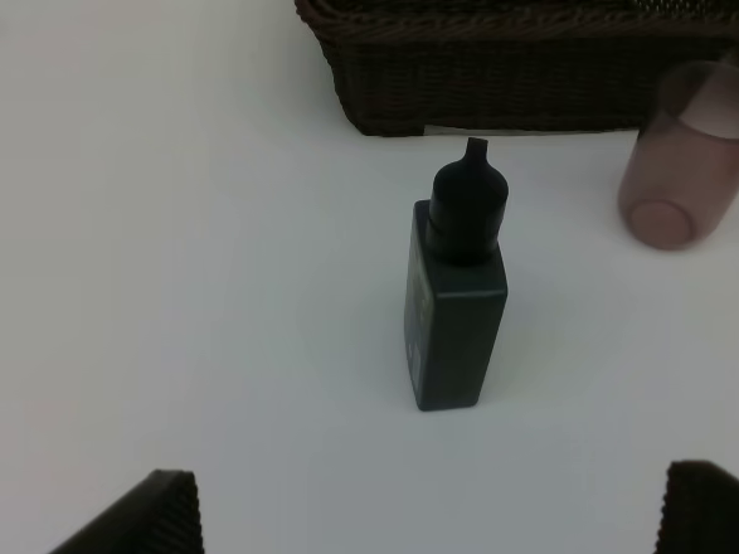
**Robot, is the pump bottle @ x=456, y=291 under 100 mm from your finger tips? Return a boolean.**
False

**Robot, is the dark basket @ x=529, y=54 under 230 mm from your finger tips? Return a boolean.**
False

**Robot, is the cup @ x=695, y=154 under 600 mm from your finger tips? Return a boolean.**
True

